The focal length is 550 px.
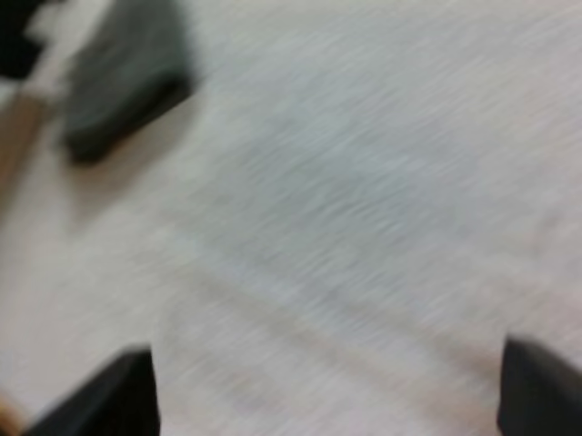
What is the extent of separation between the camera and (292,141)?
1.302 feet

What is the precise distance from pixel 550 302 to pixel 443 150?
10.7 centimetres

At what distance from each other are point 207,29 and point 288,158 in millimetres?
173

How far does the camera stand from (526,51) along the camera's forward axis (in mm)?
322

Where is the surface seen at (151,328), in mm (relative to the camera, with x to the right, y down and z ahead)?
(-108, 75, 411)

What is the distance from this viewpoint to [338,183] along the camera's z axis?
363mm

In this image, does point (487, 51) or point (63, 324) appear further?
point (63, 324)

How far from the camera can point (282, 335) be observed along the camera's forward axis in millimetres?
350

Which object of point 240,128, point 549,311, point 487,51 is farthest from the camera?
point 240,128

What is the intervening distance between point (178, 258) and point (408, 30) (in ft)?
0.756

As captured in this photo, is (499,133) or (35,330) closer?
(499,133)

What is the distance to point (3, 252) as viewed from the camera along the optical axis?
1.799ft

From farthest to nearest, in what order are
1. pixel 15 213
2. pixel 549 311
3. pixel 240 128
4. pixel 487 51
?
pixel 15 213 → pixel 240 128 → pixel 487 51 → pixel 549 311

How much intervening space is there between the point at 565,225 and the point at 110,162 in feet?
1.244

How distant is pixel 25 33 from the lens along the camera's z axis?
0.529 m

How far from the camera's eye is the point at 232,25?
47.2cm

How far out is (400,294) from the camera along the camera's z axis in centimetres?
31.7

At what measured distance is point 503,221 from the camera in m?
0.299

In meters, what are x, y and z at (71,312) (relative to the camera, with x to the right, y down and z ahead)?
(-0.188, 0.071, 0.465)

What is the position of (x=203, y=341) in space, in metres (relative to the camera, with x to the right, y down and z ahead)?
(-0.065, 0.079, 0.382)

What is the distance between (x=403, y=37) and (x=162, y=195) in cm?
22.2

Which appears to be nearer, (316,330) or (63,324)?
(316,330)

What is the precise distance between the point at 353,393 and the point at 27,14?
0.464 m
